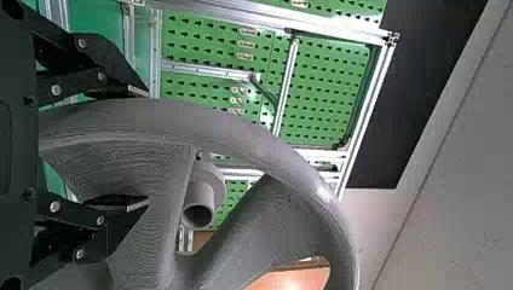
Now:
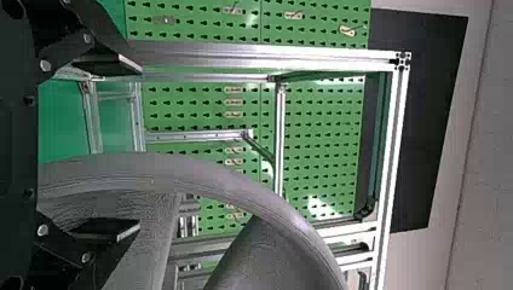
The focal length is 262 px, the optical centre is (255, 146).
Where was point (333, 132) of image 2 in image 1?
[333, 89]
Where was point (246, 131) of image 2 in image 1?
[254, 74]
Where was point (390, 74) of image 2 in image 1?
[380, 48]
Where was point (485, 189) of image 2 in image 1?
[453, 164]
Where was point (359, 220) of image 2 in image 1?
[335, 149]
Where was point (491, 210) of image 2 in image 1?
[452, 183]
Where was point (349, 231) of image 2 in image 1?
[325, 155]
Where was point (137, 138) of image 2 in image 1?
[153, 63]
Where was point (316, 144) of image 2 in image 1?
[315, 98]
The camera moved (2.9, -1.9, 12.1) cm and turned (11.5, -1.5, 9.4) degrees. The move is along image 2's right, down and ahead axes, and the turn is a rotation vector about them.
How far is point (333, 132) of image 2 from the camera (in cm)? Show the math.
Match in image 1: (333, 89)
Lens distortion: small
Without the rotation = (333, 89) rotated by (-11.5, 1.5, -9.4) degrees = (332, 130)
Disparity in y = 130 - 132 = -2 px, too small to triangulate
Depth by eye ≈ 121.5 cm
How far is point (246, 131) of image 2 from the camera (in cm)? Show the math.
Match in image 1: (254, 74)
Lens distortion: small
Without the rotation = (254, 74) rotated by (-11.5, 1.5, -9.4) degrees = (254, 129)
Disparity in x = 254 - 246 = 8 px, too small to triangulate
Depth by eye ≈ 107.9 cm
